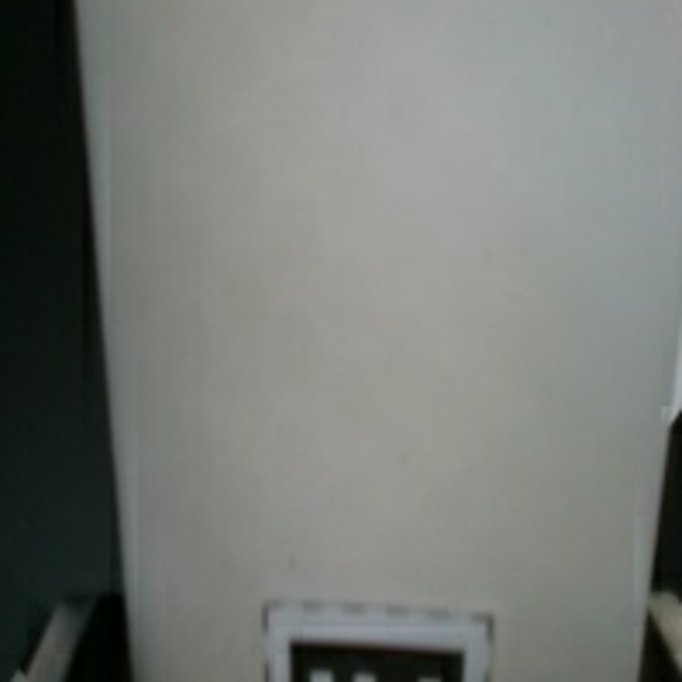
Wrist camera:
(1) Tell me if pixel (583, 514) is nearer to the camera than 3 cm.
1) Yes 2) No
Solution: 2
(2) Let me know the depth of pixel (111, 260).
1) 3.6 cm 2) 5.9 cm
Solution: 2
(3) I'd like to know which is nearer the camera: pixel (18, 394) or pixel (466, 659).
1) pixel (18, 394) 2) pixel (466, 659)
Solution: 2
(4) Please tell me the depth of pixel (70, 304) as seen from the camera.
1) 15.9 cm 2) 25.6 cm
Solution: 2
